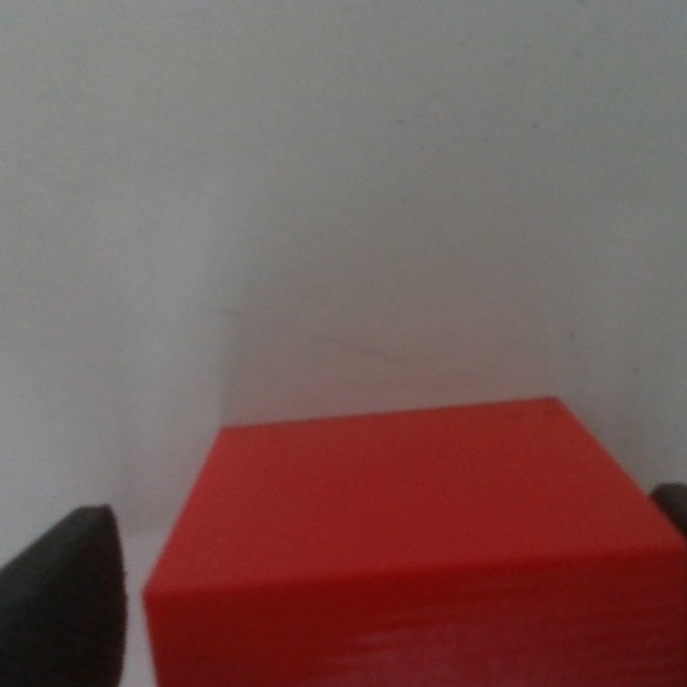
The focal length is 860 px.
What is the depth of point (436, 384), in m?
0.127
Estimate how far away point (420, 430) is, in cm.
12.2
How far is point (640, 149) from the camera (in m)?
0.122
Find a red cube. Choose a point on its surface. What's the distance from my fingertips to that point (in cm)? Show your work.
Where the fingertips would meet: pixel (399, 555), depth ≈ 11.9 cm
Red cube: pixel (409, 544), depth ≈ 8.9 cm
Forward = object depth − fingertip depth = 8.9 − 11.9 = -3.0 cm
Right of the fingertips ≈ 0.0 cm
Down from the fingertips ≈ -0.8 cm
Distance = √(forward² + right² + down²) = √((-3.0)² + 0.0² + (-0.8)²) = 3.1 cm
